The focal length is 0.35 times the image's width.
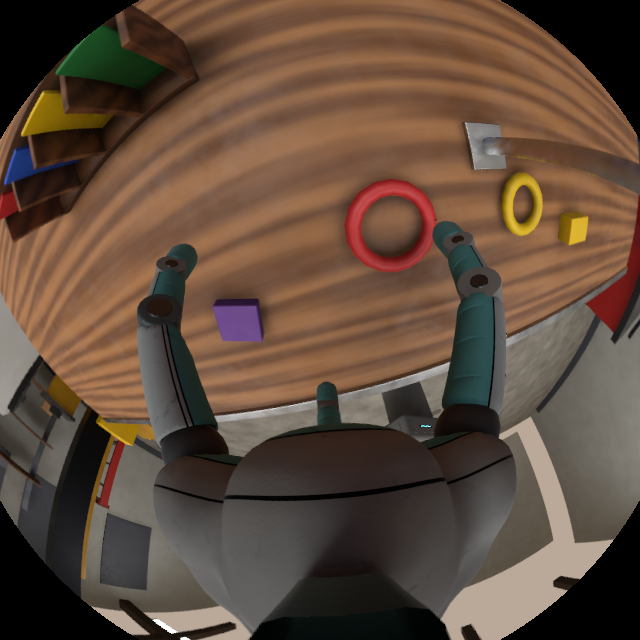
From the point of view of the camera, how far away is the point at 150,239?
20.9cm

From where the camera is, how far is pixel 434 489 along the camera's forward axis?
0.022 meters

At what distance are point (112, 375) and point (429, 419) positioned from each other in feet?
2.925

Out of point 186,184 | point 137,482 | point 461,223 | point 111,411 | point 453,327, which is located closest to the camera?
point 186,184

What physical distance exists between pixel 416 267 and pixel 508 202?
161 millimetres

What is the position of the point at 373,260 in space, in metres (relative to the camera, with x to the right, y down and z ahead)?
(0.058, -0.065, 0.230)

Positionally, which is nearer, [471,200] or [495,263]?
[471,200]

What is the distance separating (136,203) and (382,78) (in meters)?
0.308

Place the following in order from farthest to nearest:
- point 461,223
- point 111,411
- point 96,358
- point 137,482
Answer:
point 137,482
point 111,411
point 96,358
point 461,223

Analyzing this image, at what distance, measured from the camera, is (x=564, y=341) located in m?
1.811

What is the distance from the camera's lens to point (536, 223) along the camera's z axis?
0.186m

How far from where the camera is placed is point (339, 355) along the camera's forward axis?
0.343 meters

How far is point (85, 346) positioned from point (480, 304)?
26.92 inches

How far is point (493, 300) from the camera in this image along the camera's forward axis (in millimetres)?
69

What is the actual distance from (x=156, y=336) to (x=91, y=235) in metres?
0.328

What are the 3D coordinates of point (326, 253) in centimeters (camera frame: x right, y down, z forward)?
(0.7, -7.5, 24.2)

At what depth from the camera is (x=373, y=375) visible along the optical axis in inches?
14.97

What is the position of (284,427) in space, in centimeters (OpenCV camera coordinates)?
(-40.2, 121.7, 228.3)

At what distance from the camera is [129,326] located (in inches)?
11.40

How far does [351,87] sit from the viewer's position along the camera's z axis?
0.418 ft

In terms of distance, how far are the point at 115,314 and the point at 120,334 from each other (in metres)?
0.050

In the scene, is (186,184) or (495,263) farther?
(495,263)

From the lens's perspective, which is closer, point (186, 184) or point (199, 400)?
point (199, 400)
